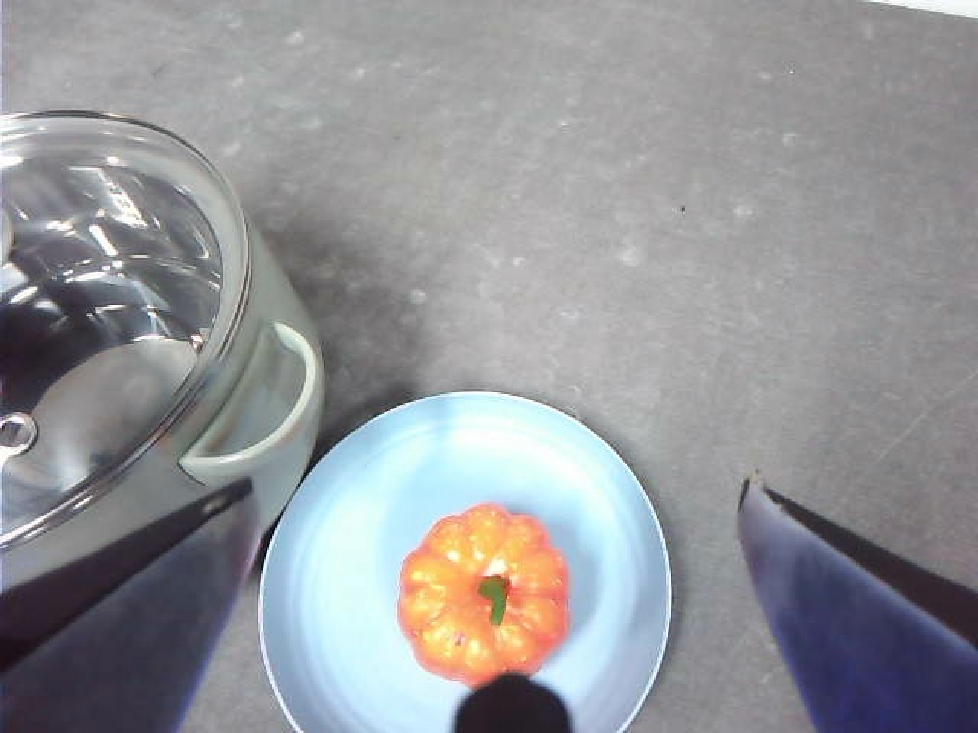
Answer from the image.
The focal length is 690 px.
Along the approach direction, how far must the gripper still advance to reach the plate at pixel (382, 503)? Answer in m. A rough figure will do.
0.21 m
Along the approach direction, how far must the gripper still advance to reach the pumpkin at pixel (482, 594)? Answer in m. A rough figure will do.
0.13 m
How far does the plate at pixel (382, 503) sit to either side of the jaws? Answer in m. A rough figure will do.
left by 0.07 m
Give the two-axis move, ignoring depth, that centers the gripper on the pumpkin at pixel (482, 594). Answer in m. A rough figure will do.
left by 0.01 m, down by 0.13 m
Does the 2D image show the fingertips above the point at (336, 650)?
yes
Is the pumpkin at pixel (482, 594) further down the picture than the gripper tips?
yes
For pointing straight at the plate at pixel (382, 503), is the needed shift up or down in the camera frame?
down
